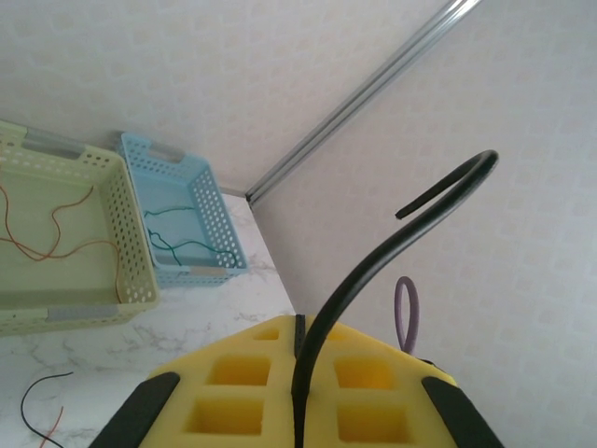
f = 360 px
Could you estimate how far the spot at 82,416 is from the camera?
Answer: It's about 441 mm away.
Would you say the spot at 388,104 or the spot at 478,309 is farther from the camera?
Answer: The spot at 388,104.
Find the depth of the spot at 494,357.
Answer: The spot at 494,357 sits about 685 mm away.
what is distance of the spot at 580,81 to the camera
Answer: I'd say 648 mm.
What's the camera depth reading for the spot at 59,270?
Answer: The camera is 520 mm from the spot at 59,270.
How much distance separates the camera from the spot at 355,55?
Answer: Looks like 781 mm.
